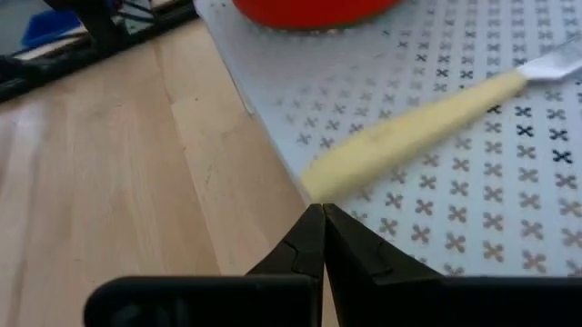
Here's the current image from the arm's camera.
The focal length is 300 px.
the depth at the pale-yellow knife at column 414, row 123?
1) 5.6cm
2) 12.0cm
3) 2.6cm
2
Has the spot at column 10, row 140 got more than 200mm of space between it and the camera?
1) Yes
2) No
1
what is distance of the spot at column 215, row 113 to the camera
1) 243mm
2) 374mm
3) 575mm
2
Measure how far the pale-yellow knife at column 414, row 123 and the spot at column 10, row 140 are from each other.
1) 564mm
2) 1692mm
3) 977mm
1
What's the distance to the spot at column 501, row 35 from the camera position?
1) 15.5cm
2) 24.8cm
1
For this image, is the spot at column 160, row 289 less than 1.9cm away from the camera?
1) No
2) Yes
1
